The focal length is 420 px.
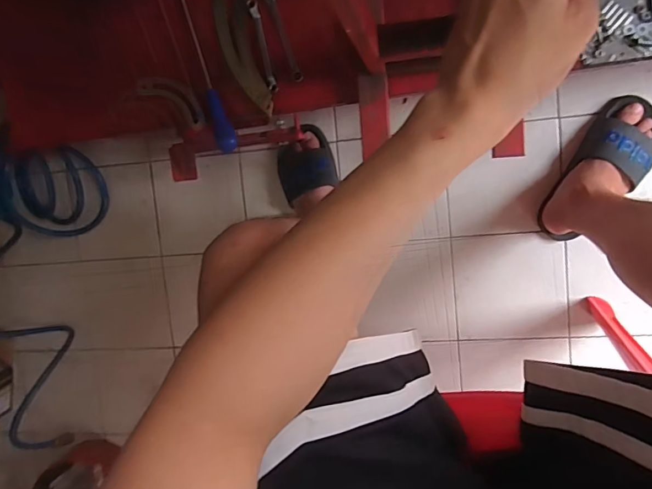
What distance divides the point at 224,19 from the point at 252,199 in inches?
13.26

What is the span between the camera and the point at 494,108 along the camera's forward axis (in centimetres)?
22.4

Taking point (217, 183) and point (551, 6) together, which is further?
point (217, 183)

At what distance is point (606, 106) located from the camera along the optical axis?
66.2 centimetres

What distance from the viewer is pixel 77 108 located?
895 mm

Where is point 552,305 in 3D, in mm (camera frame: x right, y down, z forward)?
(412, 109, 753)

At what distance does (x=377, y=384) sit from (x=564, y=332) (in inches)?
22.40

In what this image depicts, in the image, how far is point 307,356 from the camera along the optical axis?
0.269 meters

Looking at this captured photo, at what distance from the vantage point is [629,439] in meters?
0.328

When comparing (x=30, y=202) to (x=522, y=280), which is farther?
(x=30, y=202)

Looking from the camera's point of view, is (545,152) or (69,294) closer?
(545,152)

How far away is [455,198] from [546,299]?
0.810 feet

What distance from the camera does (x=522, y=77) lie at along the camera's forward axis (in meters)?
0.219

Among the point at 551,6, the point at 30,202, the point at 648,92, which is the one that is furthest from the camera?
the point at 30,202

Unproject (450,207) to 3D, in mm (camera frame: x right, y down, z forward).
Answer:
(231, -69, 761)

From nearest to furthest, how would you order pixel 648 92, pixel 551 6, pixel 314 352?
1. pixel 551 6
2. pixel 314 352
3. pixel 648 92

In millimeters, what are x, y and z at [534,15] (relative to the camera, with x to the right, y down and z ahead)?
(110, -120, 208)

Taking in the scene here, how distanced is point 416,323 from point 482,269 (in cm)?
16.0

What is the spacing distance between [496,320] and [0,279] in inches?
39.97

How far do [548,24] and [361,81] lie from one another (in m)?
0.372

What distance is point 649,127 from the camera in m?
0.630

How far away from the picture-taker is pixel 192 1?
0.605 metres

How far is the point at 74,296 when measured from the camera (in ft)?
3.163
